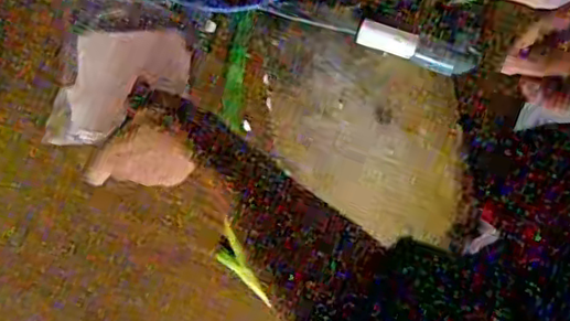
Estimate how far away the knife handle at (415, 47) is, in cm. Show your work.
Opposite edges: (356, 32), (475, 69)
Physical span ≈ 11.1 cm
Span in pixels = √((475 - 356)² + (69 - 32)²) = 125 px
Focal length ≈ 710 px
Depth = focal length · physical span / span in pixels = 710 · 11.1 / 125 = 63.0 cm
